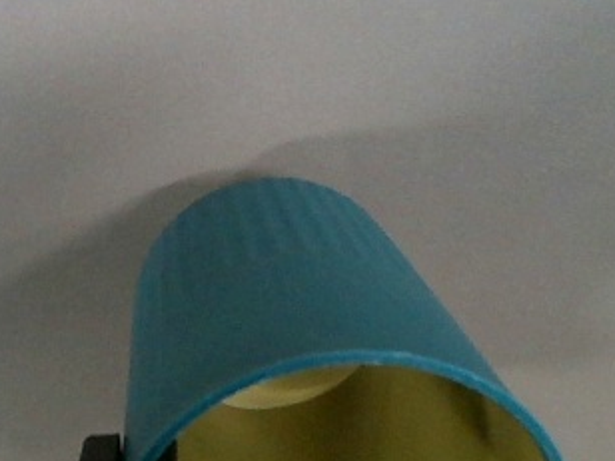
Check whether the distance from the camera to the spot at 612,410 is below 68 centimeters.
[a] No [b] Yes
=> [b]
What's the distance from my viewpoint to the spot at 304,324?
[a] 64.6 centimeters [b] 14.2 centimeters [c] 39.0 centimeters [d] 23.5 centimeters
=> [b]
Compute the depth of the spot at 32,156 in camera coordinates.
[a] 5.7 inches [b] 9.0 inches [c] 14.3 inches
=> [b]
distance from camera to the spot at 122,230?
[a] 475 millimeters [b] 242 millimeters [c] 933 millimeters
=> [b]
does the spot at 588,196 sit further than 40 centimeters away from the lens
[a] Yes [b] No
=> [b]
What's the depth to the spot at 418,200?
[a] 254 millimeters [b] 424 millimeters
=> [a]
